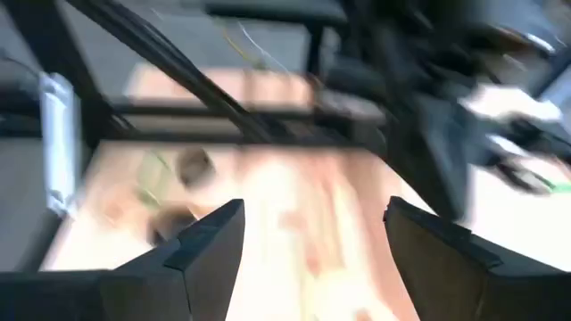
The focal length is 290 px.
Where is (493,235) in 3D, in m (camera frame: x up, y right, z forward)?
(-0.099, 0.272, 0.386)

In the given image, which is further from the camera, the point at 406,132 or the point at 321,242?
the point at 321,242

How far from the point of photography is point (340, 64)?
198 mm

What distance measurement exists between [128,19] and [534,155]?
2.084 feet

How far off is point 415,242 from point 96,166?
43.2 cm

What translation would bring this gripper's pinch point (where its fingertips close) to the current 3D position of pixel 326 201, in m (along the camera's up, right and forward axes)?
(-0.035, 0.038, 0.285)

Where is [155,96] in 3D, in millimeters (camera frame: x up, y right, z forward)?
(109, -223, 478)

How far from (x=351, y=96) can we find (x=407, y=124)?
44 mm

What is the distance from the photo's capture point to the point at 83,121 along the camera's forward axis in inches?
15.30

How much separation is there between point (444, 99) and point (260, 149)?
285 mm

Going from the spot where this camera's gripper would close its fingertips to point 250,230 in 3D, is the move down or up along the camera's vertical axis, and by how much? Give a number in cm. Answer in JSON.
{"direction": "down", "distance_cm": 6.5}

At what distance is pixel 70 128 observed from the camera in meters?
0.36

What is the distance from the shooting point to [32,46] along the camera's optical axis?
306 millimetres

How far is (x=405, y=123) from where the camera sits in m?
0.20

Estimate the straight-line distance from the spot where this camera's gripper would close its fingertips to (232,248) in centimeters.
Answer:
3.6

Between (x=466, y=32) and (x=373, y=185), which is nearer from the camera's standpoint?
(x=466, y=32)

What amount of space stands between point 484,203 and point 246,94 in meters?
0.42

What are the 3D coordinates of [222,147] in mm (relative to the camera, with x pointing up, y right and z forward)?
(22, -103, 437)

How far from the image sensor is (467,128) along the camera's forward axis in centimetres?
20.0

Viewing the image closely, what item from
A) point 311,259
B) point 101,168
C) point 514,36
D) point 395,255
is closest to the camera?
point 395,255

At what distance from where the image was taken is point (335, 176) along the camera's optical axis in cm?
42.4

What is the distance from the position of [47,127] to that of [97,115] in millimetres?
66

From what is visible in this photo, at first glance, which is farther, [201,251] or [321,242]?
[321,242]

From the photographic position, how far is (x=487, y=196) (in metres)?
0.43

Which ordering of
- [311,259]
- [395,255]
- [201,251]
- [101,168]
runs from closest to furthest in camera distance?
[201,251] < [395,255] < [311,259] < [101,168]

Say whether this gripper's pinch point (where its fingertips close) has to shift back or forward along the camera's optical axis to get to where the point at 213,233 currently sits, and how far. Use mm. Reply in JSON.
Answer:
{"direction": "back", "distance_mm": 34}

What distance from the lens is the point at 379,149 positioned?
0.750 feet
